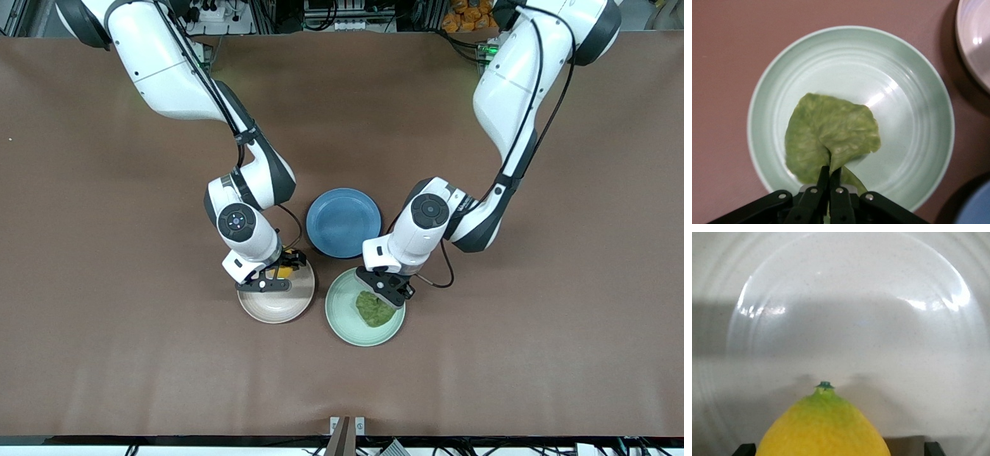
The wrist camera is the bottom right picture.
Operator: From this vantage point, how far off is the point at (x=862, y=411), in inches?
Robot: 5.7
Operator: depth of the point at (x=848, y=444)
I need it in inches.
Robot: 4.2
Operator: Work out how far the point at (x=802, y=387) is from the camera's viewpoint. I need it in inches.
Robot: 5.8
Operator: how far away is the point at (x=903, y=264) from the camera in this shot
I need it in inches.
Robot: 5.3
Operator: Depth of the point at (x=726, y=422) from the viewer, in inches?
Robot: 6.0
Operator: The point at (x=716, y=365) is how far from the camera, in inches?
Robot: 5.8
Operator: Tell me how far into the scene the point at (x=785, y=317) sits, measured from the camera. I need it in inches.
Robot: 5.7
